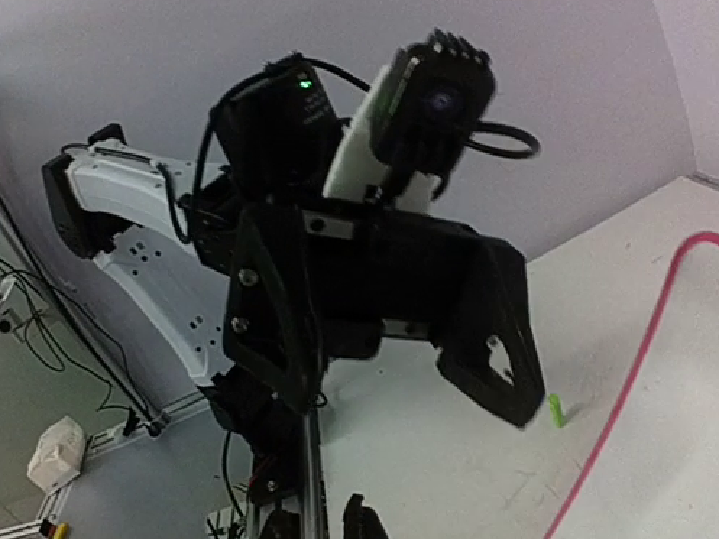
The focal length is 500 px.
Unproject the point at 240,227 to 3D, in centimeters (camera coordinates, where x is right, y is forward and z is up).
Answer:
(-4.4, 18.0, 1.6)

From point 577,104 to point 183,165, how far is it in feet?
1.944

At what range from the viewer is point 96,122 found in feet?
2.009

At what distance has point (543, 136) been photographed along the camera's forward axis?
0.699m

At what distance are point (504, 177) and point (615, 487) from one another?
53.3cm

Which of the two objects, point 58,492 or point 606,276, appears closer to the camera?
point 606,276

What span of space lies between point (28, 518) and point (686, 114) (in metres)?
2.205

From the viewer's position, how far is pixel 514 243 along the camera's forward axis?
0.762 metres

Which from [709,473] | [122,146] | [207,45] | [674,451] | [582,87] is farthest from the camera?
[582,87]

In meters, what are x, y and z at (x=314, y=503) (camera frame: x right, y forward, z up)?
(-0.047, 0.516, -0.263)

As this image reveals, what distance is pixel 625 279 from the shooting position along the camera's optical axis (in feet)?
1.973

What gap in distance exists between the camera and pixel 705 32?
0.557 metres

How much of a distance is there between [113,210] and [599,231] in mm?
672

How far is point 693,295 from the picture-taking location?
0.747 ft

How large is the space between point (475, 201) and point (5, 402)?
1353 mm

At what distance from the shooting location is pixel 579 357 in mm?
533

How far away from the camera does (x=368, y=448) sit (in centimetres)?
56.9

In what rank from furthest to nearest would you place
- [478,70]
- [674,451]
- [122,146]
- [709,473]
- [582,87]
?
[582,87] > [122,146] > [674,451] > [709,473] > [478,70]

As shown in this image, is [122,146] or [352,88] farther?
[352,88]

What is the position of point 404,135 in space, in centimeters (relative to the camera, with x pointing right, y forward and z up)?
(1.7, 18.3, 5.1)

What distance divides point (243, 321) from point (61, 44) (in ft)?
2.035

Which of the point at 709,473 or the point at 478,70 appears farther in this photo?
the point at 709,473

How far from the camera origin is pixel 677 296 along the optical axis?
239 mm
